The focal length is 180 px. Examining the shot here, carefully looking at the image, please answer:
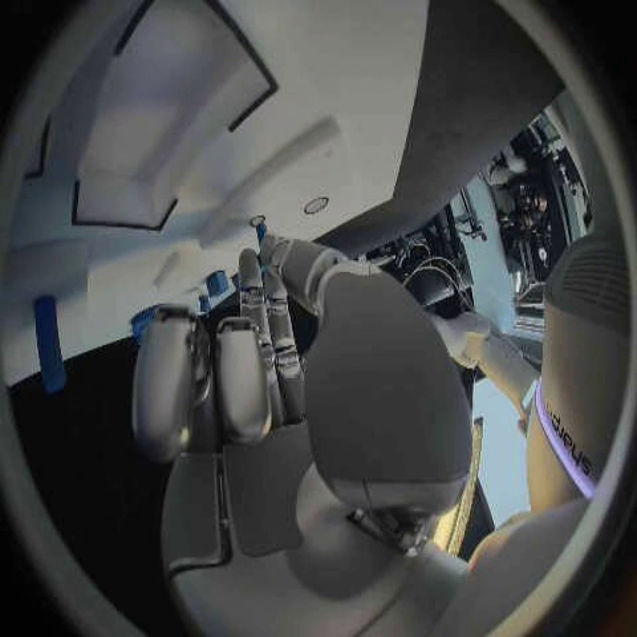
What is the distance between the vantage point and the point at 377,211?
24.1cm

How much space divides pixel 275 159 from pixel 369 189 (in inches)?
4.55

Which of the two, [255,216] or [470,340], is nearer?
[255,216]

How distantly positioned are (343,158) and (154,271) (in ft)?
0.521

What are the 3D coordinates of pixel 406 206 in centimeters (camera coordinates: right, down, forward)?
(16.2, -15.6, 26.7)

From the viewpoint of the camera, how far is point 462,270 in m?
0.481

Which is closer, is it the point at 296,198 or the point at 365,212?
the point at 296,198

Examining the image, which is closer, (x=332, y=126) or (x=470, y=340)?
(x=332, y=126)

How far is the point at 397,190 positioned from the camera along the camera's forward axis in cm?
19.2

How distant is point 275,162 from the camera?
0.269ft

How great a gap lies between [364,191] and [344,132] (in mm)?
90

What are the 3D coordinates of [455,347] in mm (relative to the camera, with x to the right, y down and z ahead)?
(380, 64, 389)

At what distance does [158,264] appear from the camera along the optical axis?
4.14 inches

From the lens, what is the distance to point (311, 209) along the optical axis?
0.476ft

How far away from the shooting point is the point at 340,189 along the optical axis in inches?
5.40

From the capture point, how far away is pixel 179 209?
76 mm

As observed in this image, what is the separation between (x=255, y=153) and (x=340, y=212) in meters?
0.131
